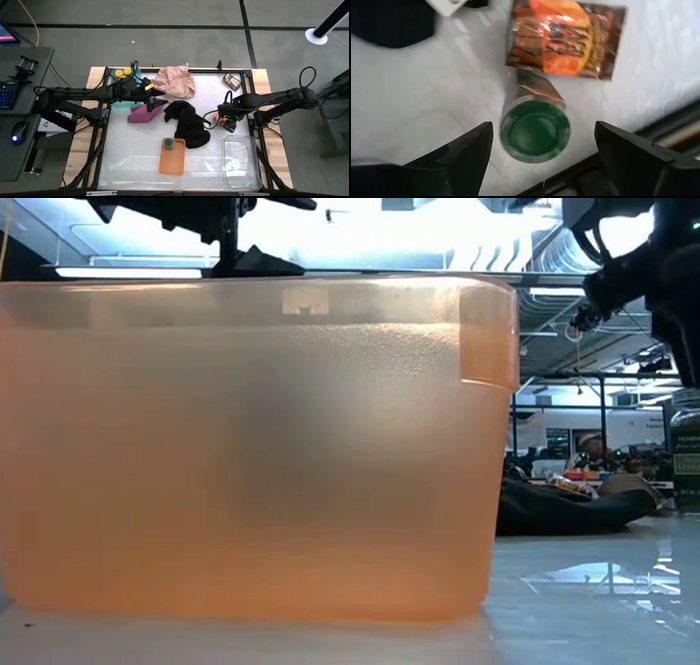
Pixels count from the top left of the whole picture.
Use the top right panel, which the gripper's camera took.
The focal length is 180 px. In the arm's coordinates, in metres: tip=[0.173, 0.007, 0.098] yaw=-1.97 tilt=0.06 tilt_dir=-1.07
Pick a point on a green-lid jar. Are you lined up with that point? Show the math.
Green-lid jar: at (535, 129)
Where the gripper would land: (545, 126)
Gap right in the picture ≈ -0.006 m
Gap up in the picture ≈ -0.003 m
Picture right, in the arm's axes = (cos(yaw), sin(yaw)) = (cos(-1.97), sin(-1.97)) = (-0.389, -0.921)
Picture up, in the arm's axes = (-sin(yaw), cos(yaw)) = (0.921, -0.389)
Move = gap right × picture right + gap up × picture up = -0.006 × (-0.389, -0.921) + (-0.003) × (0.921, -0.389) = (0.000, 0.007) m
Goal = tip + move = (0.173, 0.007) + (0.000, 0.007) = (0.173, 0.014) m
Distance to move = √(0.000² + 0.007²) = 0.007 m
Lined up (within 0.02 m)? 0.007 < 0.02, so yes
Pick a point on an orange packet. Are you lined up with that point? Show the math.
Orange packet: at (566, 37)
Where the gripper would land: (545, 126)
Gap right in the picture ≈ 0.032 m
Gap up in the picture ≈ 0.054 m
Picture right, in the arm's axes = (cos(yaw), sin(yaw)) = (cos(-1.97), sin(-1.97)) = (-0.389, -0.921)
Picture up, in the arm's axes = (-sin(yaw), cos(yaw)) = (0.921, -0.389)
Move = gap right × picture right + gap up × picture up = 0.032 × (-0.389, -0.921) + 0.054 × (0.921, -0.389) = (0.037, -0.050) m
Goal = tip + move = (0.173, 0.007) + (0.037, -0.050) = (0.210, -0.043) m
Distance to move = √(0.037² + (-0.050)²) = 0.062 m
Lined up (within 0.02 m)? 0.062 ≥ 0.02, so no
